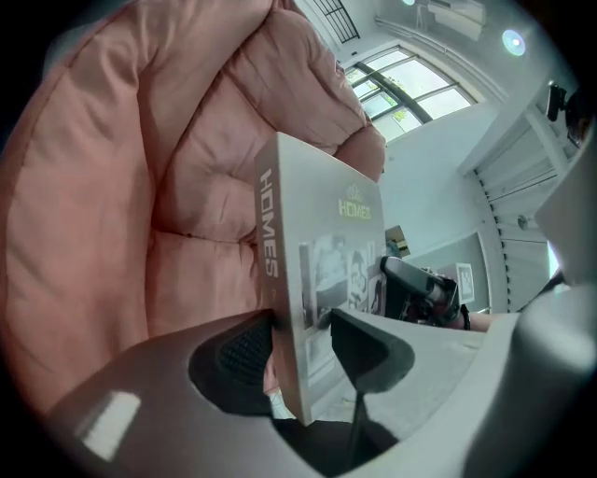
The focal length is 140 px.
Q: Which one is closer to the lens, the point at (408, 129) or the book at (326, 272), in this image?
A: The book at (326, 272)
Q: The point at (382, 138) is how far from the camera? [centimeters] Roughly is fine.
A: 38 centimeters
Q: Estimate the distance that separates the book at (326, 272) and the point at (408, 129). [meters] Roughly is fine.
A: 4.19 meters
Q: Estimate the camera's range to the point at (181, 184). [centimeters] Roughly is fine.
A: 18 centimeters
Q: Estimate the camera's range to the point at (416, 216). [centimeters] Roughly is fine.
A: 218 centimeters
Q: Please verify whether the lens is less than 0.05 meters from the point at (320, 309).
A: Nope
